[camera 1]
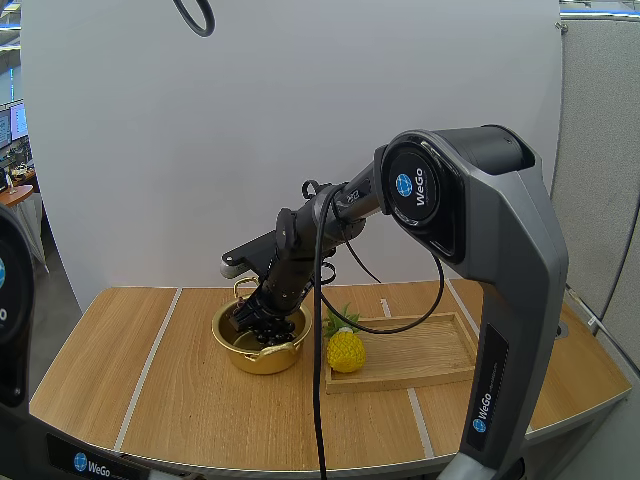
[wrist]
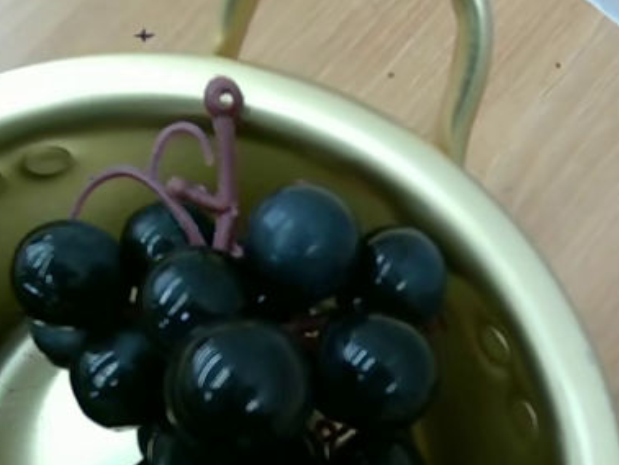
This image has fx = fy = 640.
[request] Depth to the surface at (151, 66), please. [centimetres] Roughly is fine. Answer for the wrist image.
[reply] 12
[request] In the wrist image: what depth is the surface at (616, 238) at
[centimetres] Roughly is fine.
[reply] 20
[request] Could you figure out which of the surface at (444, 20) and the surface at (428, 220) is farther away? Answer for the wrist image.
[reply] surface at (444, 20)
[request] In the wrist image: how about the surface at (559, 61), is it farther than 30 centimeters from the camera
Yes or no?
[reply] No
